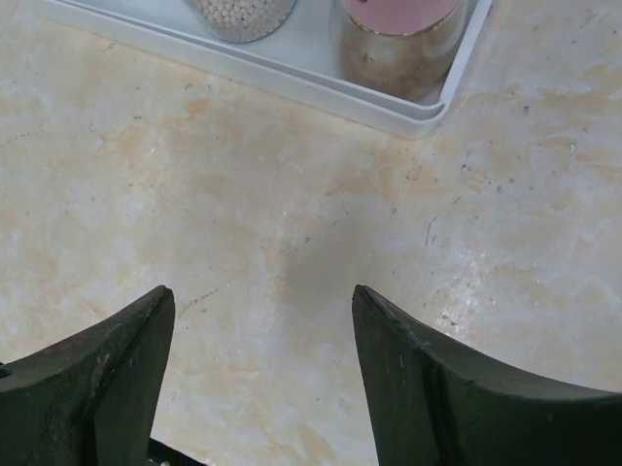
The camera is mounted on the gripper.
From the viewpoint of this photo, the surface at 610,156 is 223 mm away.
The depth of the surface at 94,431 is 77 mm.
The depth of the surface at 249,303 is 251 mm.
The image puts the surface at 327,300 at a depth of 244 mm.
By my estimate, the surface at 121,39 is 257 mm from the camera.
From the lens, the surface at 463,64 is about 191 mm away.
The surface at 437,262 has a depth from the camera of 236 mm.
